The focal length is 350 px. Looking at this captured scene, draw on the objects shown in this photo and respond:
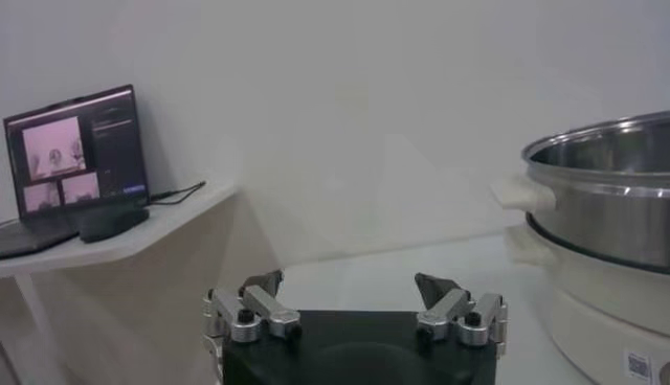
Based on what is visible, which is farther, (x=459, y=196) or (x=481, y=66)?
(x=459, y=196)

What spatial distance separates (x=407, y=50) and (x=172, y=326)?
2.770ft

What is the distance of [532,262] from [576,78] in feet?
1.465

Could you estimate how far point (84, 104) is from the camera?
28.54 inches

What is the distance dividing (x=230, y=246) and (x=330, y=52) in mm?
470

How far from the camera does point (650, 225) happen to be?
24.4 centimetres

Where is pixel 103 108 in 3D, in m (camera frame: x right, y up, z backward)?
(-0.491, 0.180, -0.717)

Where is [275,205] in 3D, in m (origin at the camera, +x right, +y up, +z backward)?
(-0.132, -0.025, -0.748)

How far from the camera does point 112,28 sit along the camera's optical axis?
711 mm

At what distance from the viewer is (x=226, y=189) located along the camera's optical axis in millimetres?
695

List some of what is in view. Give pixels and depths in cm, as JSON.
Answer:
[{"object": "laptop", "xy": [74, 167], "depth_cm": 73.7}]

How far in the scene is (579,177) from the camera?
276 millimetres

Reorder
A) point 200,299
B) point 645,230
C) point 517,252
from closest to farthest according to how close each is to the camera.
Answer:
point 645,230 < point 517,252 < point 200,299

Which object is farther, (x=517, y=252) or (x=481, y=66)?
(x=481, y=66)

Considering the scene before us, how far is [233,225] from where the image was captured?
0.773 meters

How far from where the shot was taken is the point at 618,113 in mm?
606

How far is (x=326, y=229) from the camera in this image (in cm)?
74.4

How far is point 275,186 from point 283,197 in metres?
0.027
